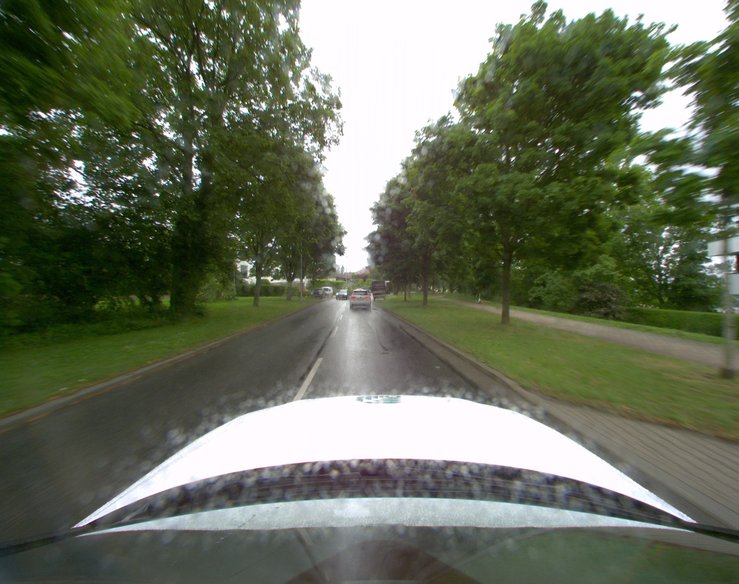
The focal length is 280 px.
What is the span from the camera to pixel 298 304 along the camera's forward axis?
2513 centimetres

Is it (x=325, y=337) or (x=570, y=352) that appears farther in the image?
(x=325, y=337)

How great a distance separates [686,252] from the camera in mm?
27165

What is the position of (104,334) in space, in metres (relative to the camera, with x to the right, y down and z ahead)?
(-9.36, 1.52, 9.58)

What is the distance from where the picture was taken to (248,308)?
18765mm

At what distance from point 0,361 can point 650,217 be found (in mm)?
13772

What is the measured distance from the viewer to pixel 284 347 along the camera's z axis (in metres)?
7.74

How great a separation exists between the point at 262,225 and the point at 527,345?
10.7 metres

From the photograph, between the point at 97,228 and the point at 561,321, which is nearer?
the point at 97,228

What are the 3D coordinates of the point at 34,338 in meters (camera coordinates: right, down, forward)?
(-9.79, 1.35, 7.95)

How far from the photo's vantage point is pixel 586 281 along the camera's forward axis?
22.4 metres

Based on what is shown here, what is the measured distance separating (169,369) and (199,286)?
9.05 meters

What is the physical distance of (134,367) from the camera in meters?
5.42

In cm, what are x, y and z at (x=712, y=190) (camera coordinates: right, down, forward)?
(560, -163, 459)

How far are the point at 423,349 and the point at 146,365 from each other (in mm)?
6163

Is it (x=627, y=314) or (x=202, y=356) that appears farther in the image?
(x=627, y=314)

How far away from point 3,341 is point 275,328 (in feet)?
23.6

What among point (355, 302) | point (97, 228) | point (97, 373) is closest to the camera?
point (97, 373)

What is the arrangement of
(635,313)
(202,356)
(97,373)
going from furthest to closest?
(635,313)
(202,356)
(97,373)

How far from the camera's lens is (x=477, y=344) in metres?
6.92

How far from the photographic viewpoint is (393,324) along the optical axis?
12.5 m

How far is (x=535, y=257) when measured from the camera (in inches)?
352

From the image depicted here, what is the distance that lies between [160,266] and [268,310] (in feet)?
20.8
